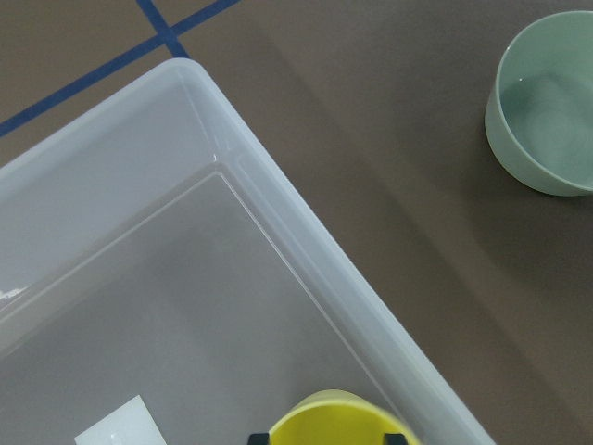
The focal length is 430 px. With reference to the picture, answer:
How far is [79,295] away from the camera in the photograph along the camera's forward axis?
27.4 centimetres

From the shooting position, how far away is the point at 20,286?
0.273m

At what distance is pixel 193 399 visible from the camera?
259 millimetres

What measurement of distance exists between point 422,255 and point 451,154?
0.242 ft

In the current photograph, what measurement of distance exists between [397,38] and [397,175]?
4.19 inches

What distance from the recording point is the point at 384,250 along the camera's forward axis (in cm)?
28.0

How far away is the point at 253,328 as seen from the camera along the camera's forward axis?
0.269 metres

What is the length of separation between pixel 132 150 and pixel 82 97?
0.102m

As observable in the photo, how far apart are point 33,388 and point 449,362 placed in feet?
0.834

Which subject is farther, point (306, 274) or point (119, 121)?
point (306, 274)

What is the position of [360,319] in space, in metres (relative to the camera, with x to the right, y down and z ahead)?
(0.033, 0.049, 0.222)

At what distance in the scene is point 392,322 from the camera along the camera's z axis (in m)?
0.184

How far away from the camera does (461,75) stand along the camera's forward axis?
309 millimetres

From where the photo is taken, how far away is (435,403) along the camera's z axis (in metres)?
0.189

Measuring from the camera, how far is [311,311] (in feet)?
0.891

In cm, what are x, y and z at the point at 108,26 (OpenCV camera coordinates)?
(-14.0, -14.8, 32.0)

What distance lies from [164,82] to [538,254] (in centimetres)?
24.8

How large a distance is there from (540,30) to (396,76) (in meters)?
0.093

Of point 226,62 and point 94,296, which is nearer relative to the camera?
point 94,296

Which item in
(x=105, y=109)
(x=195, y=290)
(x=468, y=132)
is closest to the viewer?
(x=105, y=109)

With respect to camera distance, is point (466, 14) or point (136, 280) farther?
point (466, 14)

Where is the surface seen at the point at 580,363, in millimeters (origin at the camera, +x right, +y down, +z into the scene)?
(174, 85, 263)

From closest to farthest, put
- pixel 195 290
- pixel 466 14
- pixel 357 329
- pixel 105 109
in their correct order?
pixel 105 109, pixel 357 329, pixel 195 290, pixel 466 14
